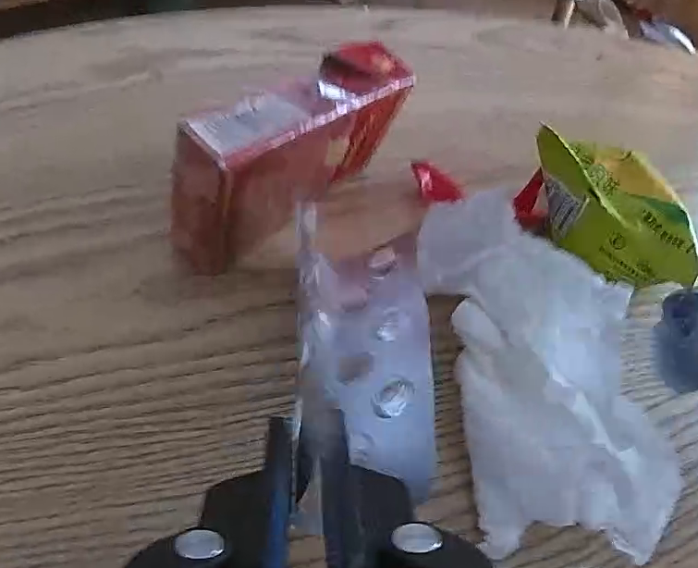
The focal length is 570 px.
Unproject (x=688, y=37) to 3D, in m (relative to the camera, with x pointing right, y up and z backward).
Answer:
(1.337, 0.946, -1.775)

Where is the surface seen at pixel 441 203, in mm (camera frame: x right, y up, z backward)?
(36, 31, -215)

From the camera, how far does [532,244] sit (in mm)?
190

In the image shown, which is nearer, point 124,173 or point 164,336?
point 164,336

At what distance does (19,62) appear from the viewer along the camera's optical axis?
0.26 meters

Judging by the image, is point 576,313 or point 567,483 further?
point 576,313

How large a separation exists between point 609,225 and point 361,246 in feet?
0.30

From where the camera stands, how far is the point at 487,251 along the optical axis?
194 mm

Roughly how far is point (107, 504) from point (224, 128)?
0.11 m

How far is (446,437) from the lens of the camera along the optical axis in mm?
172

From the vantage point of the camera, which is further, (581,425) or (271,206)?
(271,206)

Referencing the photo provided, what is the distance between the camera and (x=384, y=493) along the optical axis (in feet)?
0.31

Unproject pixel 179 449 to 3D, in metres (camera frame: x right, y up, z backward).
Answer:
(-0.048, -0.048, -0.154)

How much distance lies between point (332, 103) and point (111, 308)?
99 millimetres

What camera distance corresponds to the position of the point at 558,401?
15.7 centimetres

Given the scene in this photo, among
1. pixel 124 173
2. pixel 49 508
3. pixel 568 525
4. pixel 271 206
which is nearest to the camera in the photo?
pixel 49 508

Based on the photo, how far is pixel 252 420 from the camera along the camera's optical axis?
0.539ft

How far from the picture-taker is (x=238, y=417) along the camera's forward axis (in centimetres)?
16.4

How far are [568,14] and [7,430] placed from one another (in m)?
1.31

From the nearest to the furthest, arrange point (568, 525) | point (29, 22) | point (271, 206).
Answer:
1. point (568, 525)
2. point (271, 206)
3. point (29, 22)

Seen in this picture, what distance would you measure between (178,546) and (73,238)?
0.15 metres

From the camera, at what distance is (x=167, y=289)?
18.7 cm

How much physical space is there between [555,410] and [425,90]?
198 millimetres
